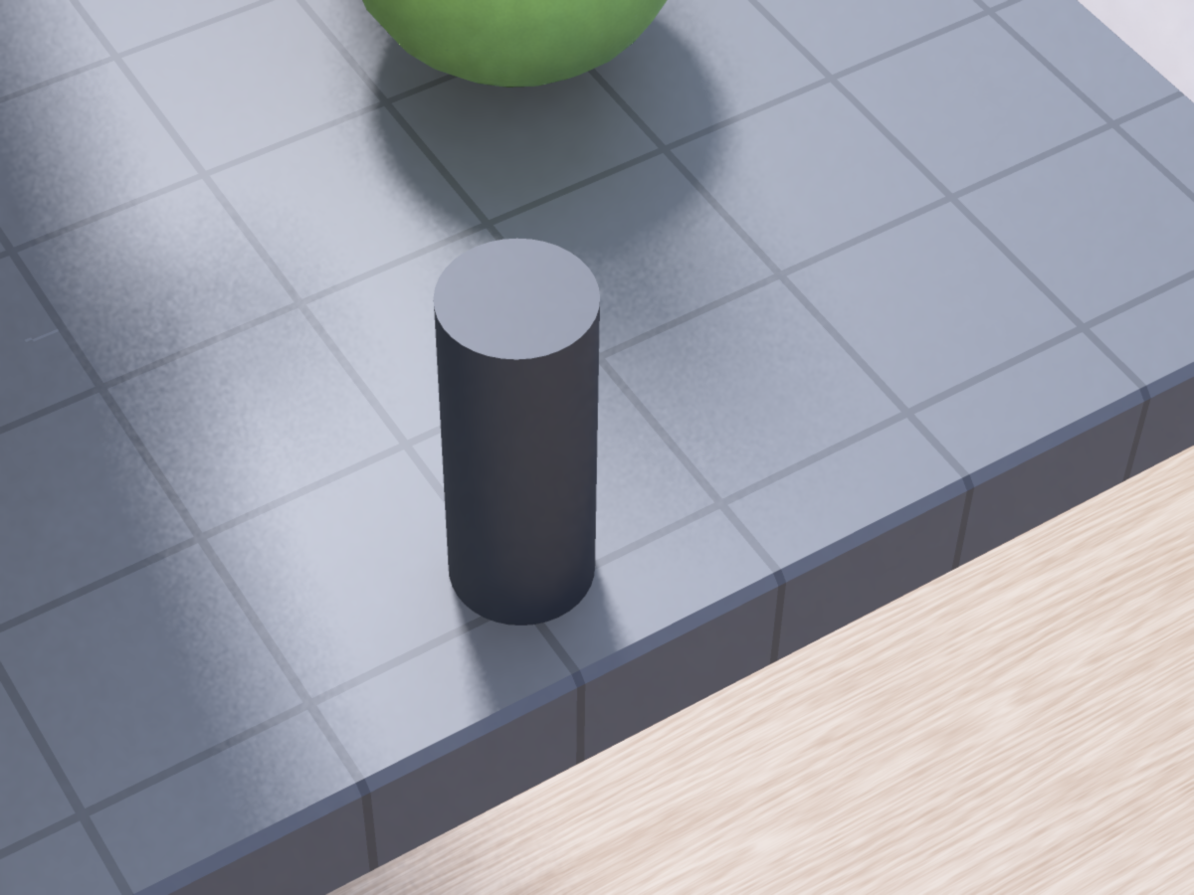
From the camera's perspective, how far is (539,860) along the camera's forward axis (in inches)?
49.12

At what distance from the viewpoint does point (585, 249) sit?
537 millimetres

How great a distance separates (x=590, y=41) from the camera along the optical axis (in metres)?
0.538

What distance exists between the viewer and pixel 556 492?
445mm

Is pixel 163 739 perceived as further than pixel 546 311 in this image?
Yes

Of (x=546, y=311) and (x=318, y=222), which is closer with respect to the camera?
(x=546, y=311)

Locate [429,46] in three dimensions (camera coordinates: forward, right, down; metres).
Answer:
(0.541, -0.036, -0.086)

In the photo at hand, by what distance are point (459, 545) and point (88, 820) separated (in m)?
0.082

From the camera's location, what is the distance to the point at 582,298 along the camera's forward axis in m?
0.425

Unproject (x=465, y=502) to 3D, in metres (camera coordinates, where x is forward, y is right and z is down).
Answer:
(0.451, -0.024, 0.010)

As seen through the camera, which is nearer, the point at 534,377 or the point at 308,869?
the point at 534,377

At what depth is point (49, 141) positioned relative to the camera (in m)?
0.556

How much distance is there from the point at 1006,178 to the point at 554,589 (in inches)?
6.11

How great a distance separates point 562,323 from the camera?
16.59 inches

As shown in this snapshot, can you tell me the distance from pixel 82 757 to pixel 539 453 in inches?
3.95

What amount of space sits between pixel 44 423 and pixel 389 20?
0.116 m

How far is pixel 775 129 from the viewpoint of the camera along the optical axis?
22.11 inches
